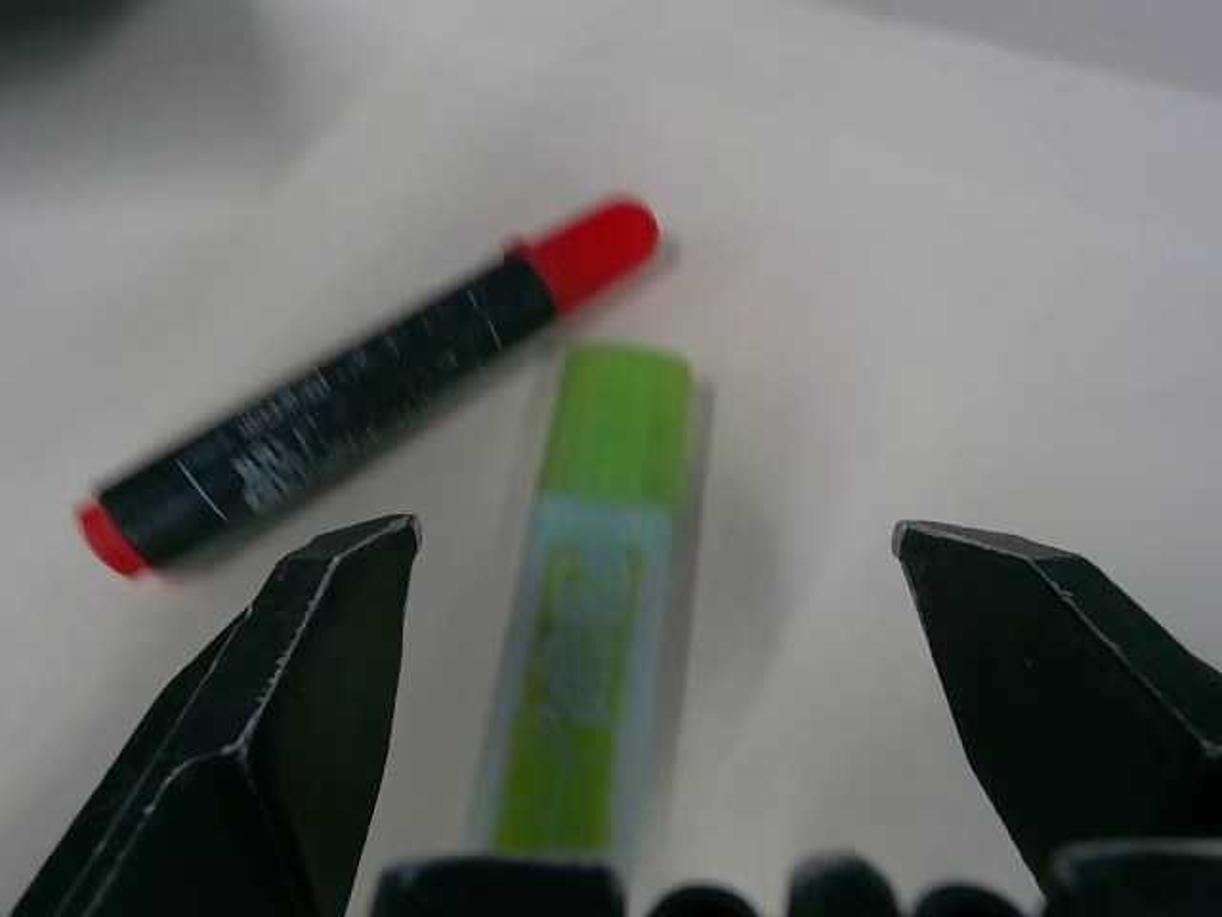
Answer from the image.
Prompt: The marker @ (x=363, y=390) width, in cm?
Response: 2.0 cm

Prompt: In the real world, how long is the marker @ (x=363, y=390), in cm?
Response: 12.9 cm

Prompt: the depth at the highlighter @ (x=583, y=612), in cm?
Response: 13.0 cm

